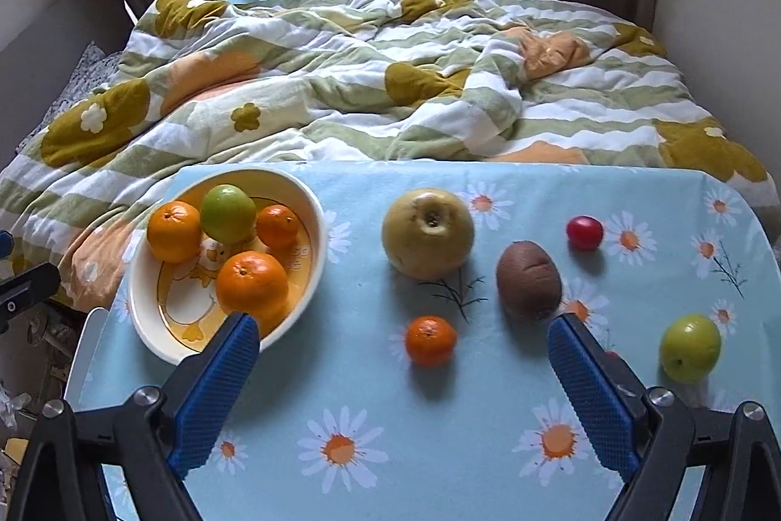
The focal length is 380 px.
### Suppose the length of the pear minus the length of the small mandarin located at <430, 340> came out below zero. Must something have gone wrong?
yes

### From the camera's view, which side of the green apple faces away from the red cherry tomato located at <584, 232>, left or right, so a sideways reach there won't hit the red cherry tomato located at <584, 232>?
left

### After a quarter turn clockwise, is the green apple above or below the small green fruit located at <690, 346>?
above

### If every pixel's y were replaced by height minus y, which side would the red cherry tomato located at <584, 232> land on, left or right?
right

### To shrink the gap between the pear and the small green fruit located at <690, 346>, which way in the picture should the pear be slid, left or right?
right

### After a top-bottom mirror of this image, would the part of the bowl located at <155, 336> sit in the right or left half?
left

